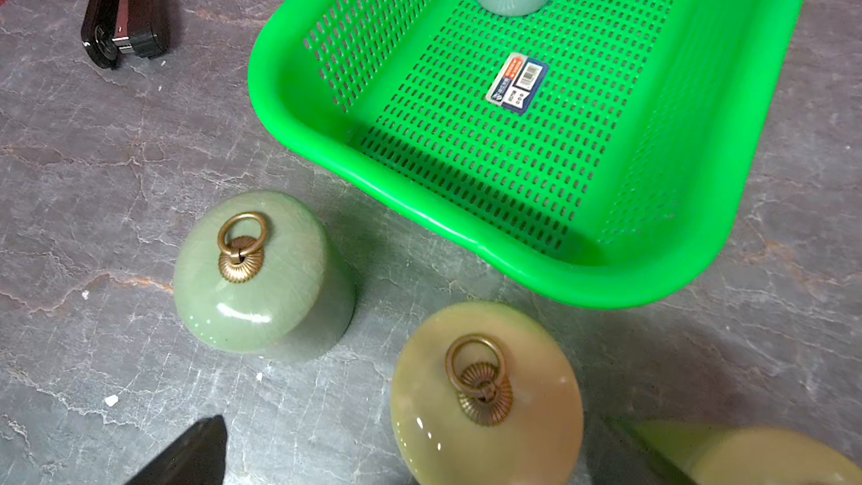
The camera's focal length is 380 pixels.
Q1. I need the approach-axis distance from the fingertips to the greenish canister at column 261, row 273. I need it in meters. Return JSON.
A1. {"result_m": 0.09}

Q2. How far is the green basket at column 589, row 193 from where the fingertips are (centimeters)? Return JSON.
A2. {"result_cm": 24}

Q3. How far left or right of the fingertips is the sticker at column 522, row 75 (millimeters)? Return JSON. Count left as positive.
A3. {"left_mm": -100}

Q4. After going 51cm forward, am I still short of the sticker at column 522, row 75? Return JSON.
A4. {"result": false}

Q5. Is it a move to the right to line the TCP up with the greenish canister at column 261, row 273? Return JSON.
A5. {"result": false}

